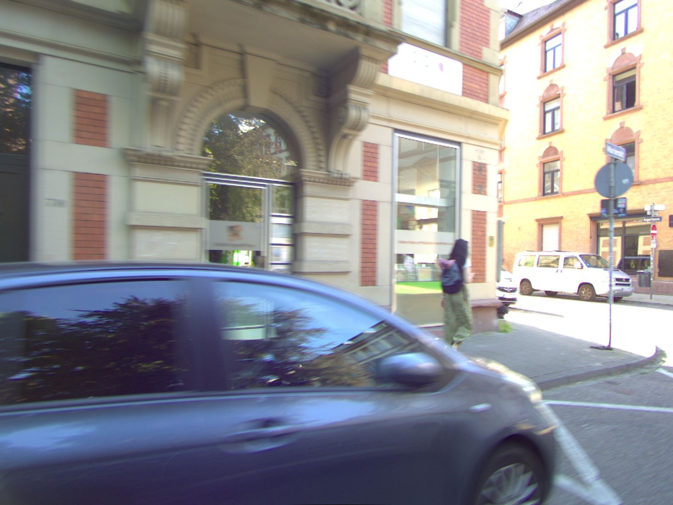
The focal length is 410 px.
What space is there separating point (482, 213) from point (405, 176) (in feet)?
10.0

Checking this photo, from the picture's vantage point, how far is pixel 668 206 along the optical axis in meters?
17.2

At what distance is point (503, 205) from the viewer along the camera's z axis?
2538 cm

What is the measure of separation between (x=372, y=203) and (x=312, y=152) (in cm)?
129

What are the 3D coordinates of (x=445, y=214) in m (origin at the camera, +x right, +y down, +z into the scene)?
(2.10, -0.71, 7.97)

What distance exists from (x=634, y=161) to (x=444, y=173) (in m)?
15.6

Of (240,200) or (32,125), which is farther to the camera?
(240,200)

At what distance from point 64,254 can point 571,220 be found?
22492mm

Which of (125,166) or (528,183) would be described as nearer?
(125,166)

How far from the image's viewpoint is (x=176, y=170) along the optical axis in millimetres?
5256

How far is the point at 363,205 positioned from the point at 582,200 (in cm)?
1852

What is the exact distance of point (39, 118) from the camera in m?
4.64

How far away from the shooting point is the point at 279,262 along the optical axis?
249 inches

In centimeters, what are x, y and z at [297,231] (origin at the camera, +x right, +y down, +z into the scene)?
(-57, -30, 610)

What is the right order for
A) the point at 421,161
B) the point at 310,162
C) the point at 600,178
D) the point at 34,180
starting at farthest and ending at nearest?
the point at 421,161, the point at 600,178, the point at 310,162, the point at 34,180

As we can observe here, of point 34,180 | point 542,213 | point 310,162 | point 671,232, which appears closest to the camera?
point 34,180

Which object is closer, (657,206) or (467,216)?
(467,216)

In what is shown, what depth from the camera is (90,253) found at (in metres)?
4.89

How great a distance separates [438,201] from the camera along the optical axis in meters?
7.91

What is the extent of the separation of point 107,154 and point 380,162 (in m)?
4.00

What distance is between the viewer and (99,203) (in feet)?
16.1

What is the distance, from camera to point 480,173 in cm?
812

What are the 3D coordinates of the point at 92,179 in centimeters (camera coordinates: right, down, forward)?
(-285, -82, 489)
